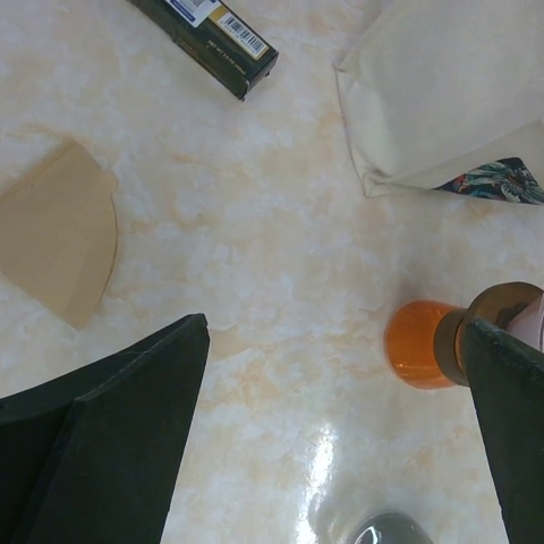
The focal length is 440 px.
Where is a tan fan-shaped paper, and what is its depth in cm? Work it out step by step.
Location: (48, 232)
Endpoints: (16, 283), (104, 172)
Apparent size = √((104 - 16)² + (283 - 172)²) = 142 px
True size ≈ 11.2 cm
Distance from the camera = focal length · true size / apparent size = 440 · 11.2 / 142 = 34.7 cm
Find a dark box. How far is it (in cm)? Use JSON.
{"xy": [204, 27], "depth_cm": 37.8}
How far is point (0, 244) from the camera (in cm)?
34.2
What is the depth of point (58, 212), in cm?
35.7
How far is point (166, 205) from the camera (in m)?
0.39
